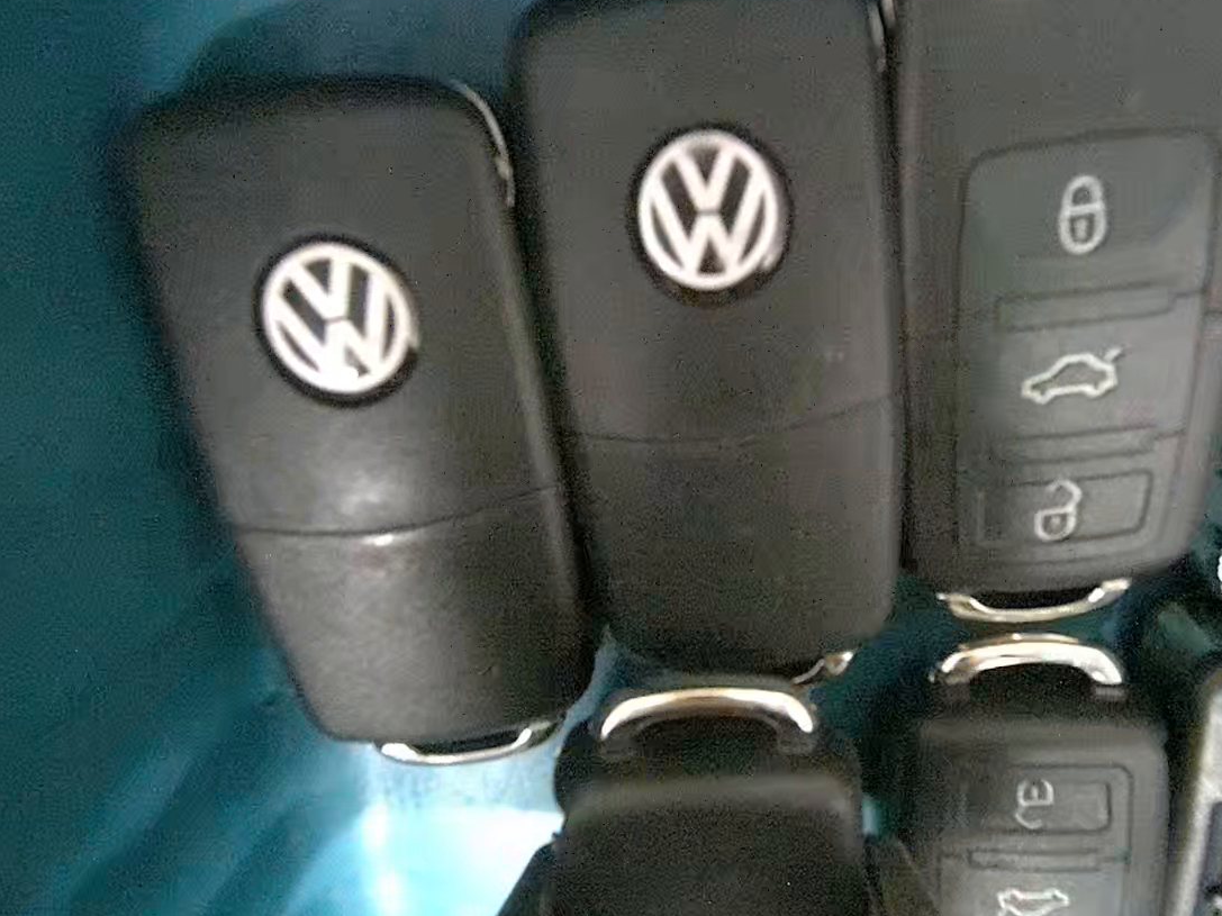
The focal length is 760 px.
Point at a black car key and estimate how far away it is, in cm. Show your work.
Position in the image: (325, 211)
Endpoints: (301, 86), (420, 743)
Span in the image = sqrt((420 - 301)^2 + (743 - 86)^2) = 668 px
Real span ≈ 5.9 cm
Depth = focal length * real span / span in the image = 760 * 5.9 / 668 = 6.7 cm
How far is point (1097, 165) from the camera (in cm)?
6.3
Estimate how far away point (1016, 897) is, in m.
0.089
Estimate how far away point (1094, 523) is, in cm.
7.6
